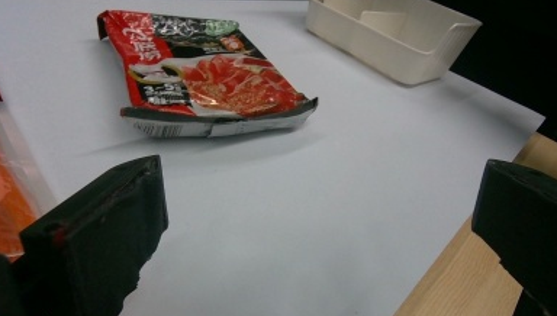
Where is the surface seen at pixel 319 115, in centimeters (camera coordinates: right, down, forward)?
(4.2, -4.3, 31.8)

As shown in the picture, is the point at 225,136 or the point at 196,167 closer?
the point at 196,167

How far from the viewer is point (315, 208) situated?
0.218 meters

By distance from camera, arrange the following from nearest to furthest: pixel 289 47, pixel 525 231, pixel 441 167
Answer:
1. pixel 525 231
2. pixel 441 167
3. pixel 289 47

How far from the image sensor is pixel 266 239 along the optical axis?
0.189 meters

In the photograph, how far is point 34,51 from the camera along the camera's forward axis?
0.289 m

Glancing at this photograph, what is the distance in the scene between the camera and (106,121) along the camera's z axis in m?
0.239

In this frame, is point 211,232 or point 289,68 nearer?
point 211,232

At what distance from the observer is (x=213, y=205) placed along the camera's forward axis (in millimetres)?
200

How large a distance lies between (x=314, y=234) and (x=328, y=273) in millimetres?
27

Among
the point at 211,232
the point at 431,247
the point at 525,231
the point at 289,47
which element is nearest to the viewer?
the point at 525,231

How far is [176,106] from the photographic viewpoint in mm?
215

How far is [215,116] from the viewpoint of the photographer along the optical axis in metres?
0.220

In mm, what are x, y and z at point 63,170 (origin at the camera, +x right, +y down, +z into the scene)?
(-131, 8, 196)

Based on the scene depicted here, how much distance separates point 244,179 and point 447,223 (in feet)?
0.517

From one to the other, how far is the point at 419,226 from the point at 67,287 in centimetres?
22.2

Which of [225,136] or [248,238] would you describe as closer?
[248,238]

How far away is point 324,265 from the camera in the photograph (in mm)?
184

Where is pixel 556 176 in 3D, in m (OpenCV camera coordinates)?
(0.344, 0.023, 0.374)

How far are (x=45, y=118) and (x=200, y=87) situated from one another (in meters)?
0.109

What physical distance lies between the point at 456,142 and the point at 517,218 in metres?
0.305

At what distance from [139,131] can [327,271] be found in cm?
16.7

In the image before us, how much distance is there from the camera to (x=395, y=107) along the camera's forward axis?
1.215 ft
